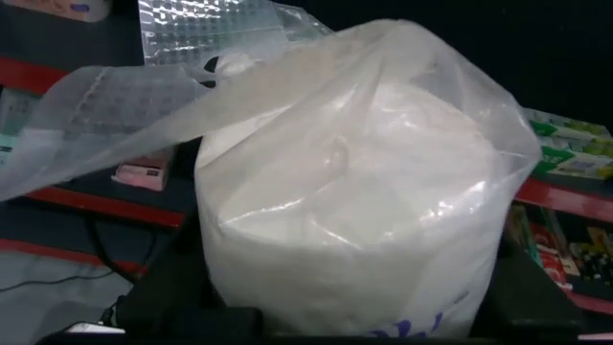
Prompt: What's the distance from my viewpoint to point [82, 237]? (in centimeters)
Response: 101.3

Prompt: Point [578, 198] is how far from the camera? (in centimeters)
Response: 47.0

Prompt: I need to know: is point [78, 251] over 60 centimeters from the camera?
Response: Yes

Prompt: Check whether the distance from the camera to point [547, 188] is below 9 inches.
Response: No

